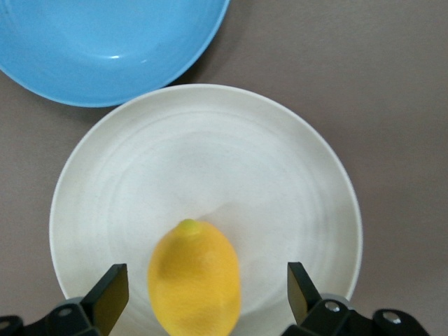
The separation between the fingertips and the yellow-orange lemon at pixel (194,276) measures 15 mm.
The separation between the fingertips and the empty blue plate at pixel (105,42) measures 188 mm.
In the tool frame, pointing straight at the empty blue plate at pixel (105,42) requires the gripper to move up.
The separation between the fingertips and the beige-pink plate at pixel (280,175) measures 87 mm.
